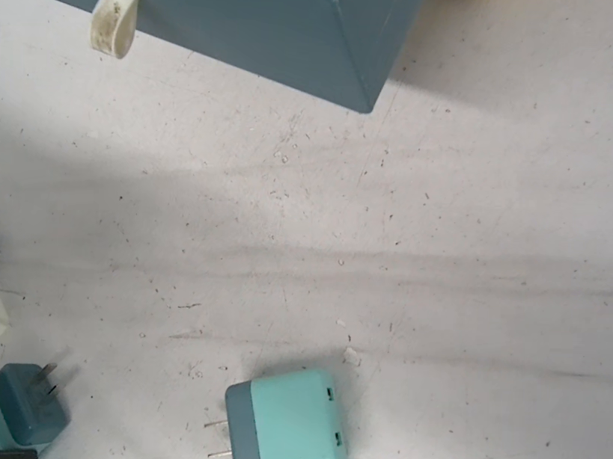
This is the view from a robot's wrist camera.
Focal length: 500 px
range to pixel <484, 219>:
23.2 centimetres
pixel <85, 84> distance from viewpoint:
32.5 centimetres
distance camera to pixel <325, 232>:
25.2 centimetres
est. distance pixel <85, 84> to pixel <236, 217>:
14.3 centimetres
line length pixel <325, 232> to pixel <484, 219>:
7.5 centimetres
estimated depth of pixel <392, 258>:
23.9 centimetres
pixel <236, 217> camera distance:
26.8 centimetres
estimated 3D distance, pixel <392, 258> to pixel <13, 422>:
20.9 centimetres
